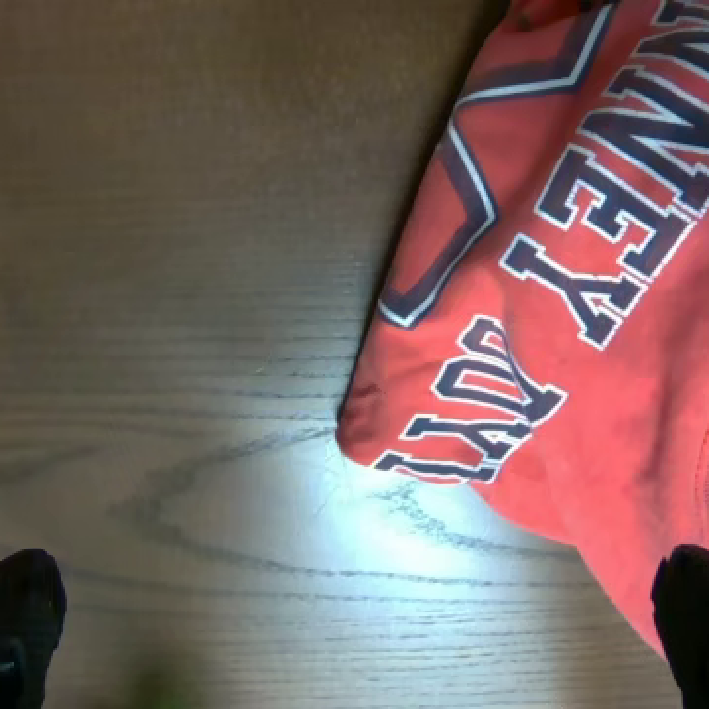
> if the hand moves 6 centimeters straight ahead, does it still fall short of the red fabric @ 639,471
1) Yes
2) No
1
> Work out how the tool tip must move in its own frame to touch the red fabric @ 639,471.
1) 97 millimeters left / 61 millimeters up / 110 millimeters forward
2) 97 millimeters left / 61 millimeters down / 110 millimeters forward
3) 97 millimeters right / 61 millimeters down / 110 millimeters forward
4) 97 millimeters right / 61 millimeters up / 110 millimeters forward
3
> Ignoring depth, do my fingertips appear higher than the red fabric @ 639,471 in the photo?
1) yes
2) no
2
